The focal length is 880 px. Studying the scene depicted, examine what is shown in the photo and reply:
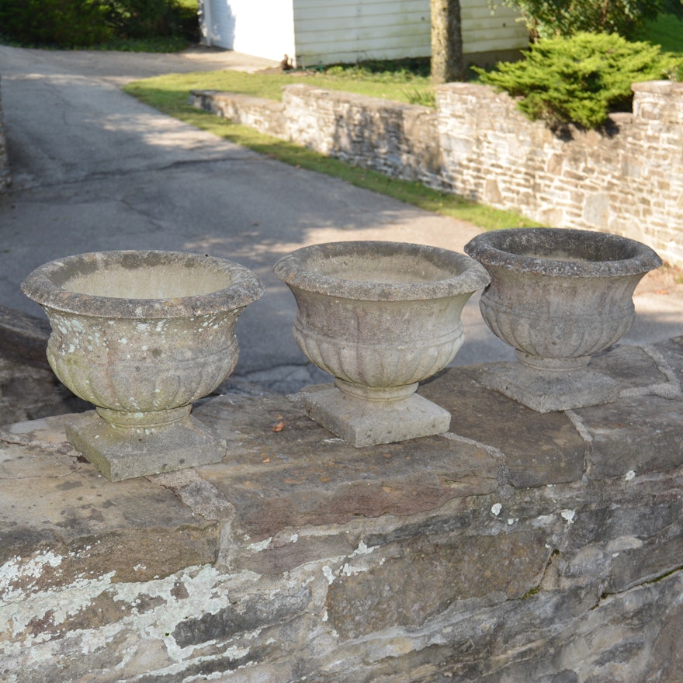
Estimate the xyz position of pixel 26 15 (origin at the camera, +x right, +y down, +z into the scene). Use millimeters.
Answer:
(-7597, -7878, 21312)

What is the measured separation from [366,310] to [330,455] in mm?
514

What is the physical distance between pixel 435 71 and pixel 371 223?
5.42 metres

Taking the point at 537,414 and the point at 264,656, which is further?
the point at 537,414

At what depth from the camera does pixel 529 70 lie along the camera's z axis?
9.70 m

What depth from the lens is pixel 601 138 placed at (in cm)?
938

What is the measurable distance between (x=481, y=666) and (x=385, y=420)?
3.14 ft

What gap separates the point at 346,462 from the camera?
2928 mm

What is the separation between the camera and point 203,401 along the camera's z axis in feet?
11.1

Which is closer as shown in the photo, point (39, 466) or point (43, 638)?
point (43, 638)

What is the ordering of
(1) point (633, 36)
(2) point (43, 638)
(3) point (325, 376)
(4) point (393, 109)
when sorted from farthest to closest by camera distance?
(1) point (633, 36) → (4) point (393, 109) → (3) point (325, 376) → (2) point (43, 638)

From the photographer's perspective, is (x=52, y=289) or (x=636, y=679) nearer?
(x=52, y=289)

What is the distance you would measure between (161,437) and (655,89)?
23.8 ft

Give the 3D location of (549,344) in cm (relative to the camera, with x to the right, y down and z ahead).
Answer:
(79, 1, 338)

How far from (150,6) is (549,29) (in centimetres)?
1183

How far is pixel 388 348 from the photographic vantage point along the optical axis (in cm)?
288

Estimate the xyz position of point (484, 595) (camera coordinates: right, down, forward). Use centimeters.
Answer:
(50, 89, 310)

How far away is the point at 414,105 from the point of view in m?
12.3

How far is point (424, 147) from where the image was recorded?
1207 centimetres

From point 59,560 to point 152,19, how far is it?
23308 millimetres

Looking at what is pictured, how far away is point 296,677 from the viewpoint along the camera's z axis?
9.12 ft

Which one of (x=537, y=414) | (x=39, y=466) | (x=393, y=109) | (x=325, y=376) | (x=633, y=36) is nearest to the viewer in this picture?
(x=39, y=466)

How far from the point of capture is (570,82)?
9.15 meters
